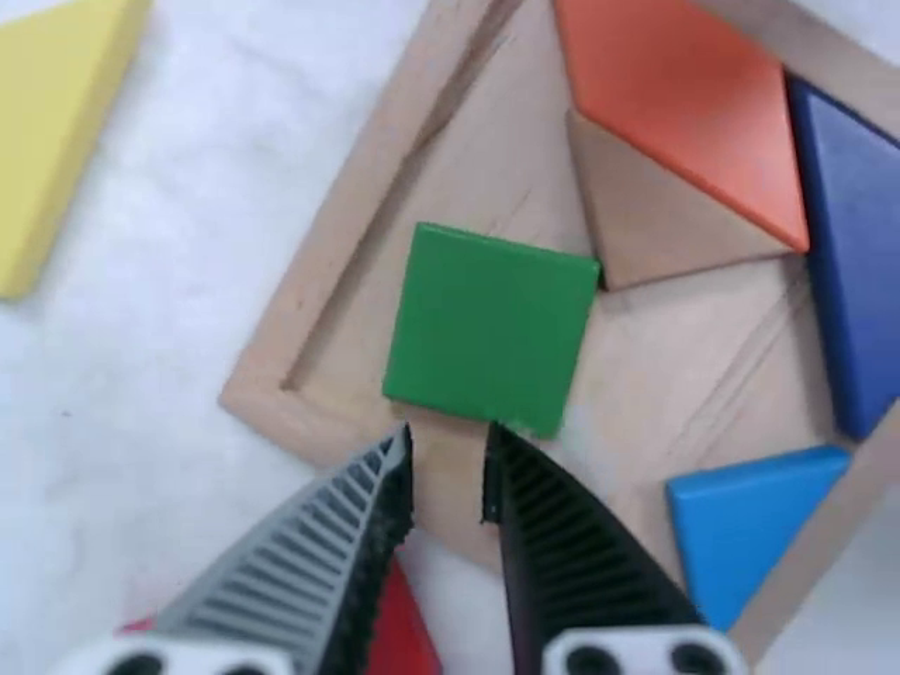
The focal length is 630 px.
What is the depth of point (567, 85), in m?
0.121
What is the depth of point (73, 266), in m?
0.135
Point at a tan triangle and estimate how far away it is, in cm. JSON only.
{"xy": [656, 218], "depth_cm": 11.8}
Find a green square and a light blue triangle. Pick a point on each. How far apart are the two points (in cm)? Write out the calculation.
Green square: pixel (492, 322), depth ≈ 12.4 cm
Light blue triangle: pixel (746, 519), depth ≈ 12.4 cm
Gap across the image ≈ 6.3 cm
Depth gap = 12.4 - 12.4 = 0.0 cm
Total distance = √(gap across the image² + depth gap²) = √(6.3² + 0.0²) = 6.3 cm
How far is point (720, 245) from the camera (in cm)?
11.8
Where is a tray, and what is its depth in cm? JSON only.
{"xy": [331, 232], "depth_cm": 12.5}
